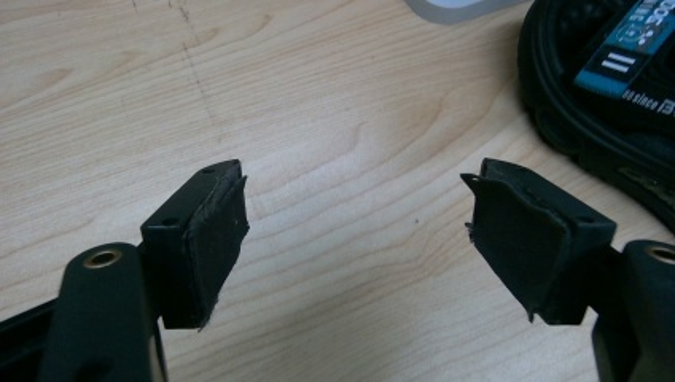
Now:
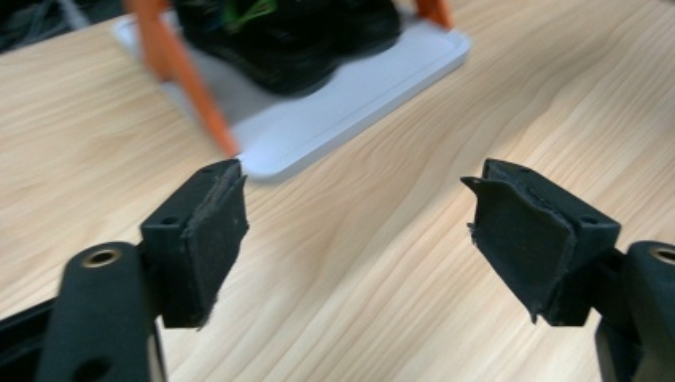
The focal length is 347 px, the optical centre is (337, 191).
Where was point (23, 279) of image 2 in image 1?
[199, 46]
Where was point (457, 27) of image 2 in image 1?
out of view
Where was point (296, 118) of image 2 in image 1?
out of view
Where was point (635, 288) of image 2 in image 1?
on the gripper
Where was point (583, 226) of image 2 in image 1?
on the gripper
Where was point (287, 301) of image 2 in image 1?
[452, 128]
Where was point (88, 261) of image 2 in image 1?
on the gripper
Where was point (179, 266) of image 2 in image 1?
on the gripper
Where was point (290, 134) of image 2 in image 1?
out of view
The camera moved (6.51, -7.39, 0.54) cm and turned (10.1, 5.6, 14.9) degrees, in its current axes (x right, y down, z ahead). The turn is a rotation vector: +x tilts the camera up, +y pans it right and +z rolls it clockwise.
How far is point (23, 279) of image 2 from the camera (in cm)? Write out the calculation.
In image 1: (199, 46)
Lens distortion: small
Without the rotation = (199, 46) rotated by (-10.1, -5.6, -14.9) degrees = (141, 152)
Disparity in y = 152 - 279 = -127 px
Pixels from centre = 152 - 191 = -39 px
Depth = (focal length × move down - pixels from centre × move ahead) / disparity = (347 × (-7.39) - (-39) × 0.54) / (-127) = (-2564.33 - (-21.06)) / (-127) = -2543.27 / (-127) = 20.0 cm
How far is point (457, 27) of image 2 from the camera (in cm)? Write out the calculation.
In image 1: out of view, so can't triangulate
Depth ≈ 35.3 cm
